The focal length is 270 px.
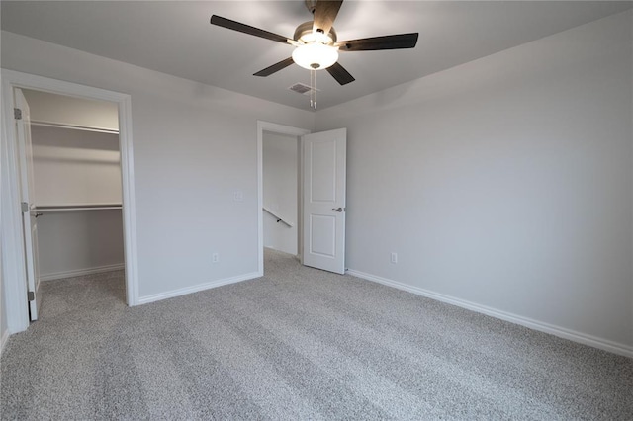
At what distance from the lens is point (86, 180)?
3.66m

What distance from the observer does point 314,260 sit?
4.09 m

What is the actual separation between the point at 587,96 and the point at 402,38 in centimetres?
159

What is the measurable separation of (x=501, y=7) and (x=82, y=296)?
4488 mm

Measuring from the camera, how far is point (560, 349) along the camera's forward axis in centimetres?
200

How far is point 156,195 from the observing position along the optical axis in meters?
2.82

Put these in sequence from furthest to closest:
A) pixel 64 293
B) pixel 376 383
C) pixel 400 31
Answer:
pixel 64 293 > pixel 400 31 > pixel 376 383

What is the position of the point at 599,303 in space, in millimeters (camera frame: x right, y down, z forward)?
(2095, 691, 2012)

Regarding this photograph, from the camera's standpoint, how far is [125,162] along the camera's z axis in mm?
2605

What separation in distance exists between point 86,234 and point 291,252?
121 inches

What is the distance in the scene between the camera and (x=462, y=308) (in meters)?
2.69

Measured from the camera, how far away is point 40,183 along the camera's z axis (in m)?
3.37

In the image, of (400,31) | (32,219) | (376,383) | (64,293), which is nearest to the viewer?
(376,383)

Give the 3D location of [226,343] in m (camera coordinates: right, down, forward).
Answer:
(-0.68, 1.00, 2.05)

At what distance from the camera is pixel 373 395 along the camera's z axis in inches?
60.2

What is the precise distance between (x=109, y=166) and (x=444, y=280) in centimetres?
458

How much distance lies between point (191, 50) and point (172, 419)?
2.65m

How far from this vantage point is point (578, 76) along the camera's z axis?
2.05 metres

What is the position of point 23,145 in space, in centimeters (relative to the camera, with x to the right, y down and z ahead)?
(-242, -53, 224)

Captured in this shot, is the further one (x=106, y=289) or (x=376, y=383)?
(x=106, y=289)

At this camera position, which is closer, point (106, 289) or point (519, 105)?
point (519, 105)

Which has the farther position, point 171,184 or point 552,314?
point 171,184

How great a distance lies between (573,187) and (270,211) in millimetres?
4548
